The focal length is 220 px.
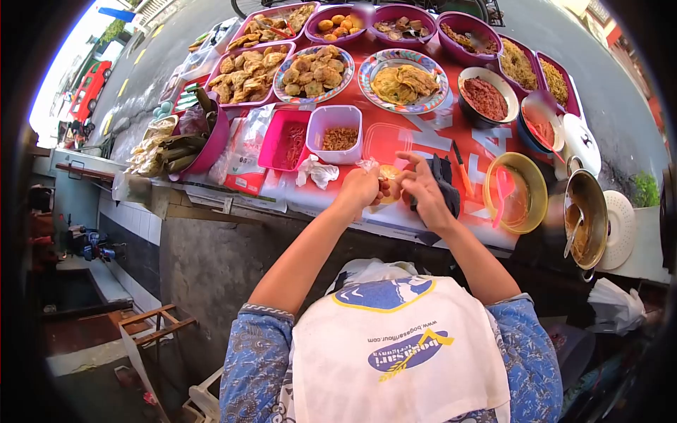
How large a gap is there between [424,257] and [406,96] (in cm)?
90.8

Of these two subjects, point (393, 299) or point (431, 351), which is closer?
point (431, 351)

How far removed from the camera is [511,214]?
0.45 meters

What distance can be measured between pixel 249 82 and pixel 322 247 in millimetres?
573

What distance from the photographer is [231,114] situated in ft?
1.94

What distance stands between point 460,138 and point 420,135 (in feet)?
0.36

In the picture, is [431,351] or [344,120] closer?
[431,351]

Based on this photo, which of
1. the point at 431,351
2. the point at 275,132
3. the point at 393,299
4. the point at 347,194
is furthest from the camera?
the point at 275,132

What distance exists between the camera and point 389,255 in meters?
1.19

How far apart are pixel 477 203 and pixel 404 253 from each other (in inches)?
28.34

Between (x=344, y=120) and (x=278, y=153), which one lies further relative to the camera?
(x=278, y=153)

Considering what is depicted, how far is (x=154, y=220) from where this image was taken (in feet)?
5.11

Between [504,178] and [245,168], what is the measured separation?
68.9cm

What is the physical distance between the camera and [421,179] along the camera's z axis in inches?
12.19

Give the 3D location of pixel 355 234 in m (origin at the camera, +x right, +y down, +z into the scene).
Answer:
(0.050, 0.084, 1.212)

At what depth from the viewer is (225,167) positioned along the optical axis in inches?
22.04

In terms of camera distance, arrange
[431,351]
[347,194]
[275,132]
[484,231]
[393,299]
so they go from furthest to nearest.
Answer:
[275,132] > [484,231] > [347,194] > [393,299] > [431,351]

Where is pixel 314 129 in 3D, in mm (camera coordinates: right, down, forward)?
(-74, -210, 471)

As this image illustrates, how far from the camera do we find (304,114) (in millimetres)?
545

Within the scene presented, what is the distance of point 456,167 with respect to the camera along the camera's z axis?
483mm

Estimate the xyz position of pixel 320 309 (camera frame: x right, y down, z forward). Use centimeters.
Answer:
(-3.2, 11.1, 25.2)

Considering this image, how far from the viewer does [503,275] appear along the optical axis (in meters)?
0.28

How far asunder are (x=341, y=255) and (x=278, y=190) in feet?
2.71
